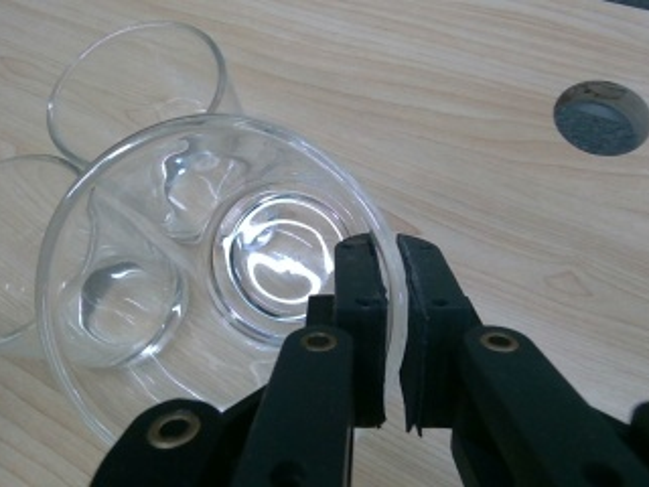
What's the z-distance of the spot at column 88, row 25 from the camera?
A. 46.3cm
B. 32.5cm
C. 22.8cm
B
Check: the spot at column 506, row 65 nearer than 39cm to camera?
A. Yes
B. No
A
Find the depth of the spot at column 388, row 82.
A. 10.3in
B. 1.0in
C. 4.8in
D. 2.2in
A
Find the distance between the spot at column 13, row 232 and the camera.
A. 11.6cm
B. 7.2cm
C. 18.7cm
C
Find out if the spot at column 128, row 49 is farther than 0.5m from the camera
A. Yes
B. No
B
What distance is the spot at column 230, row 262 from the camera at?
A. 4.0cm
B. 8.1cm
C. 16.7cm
C
